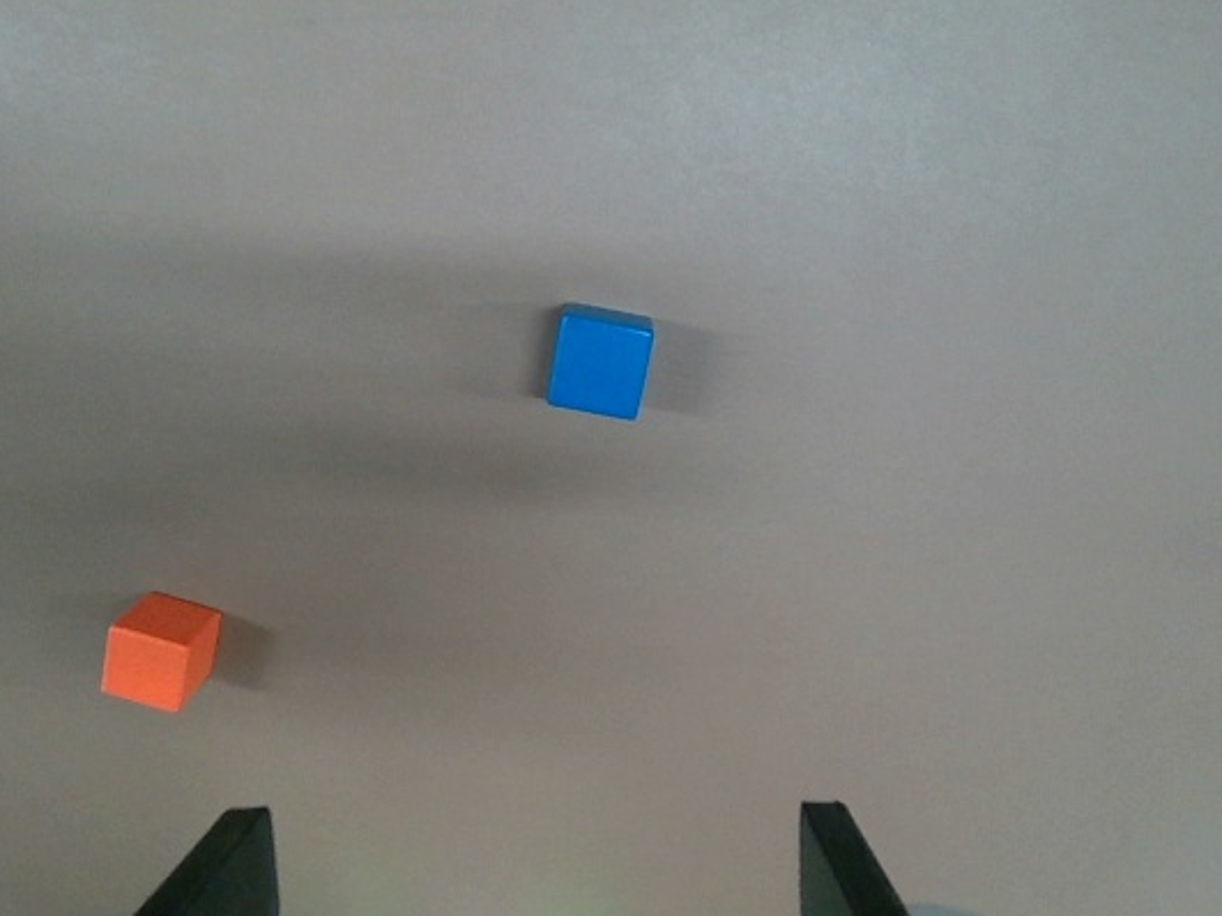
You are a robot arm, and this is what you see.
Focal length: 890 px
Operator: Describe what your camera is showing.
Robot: A blue cube and an orange cube sit apart on a plain grey surface, with the dark tips of my gripper showing at the bottom edge.
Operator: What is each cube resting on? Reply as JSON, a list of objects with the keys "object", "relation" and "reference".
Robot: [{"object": "blue cube", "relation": "on", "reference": "grey surface"}, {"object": "orange cube", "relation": "on", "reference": "grey surface"}]
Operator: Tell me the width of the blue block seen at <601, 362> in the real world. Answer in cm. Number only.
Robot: 5.1
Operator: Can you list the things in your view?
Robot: Two cubes, two dark gripper fingers, grey surface
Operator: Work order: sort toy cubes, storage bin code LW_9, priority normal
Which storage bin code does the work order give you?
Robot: The storage bin code is LW_9.
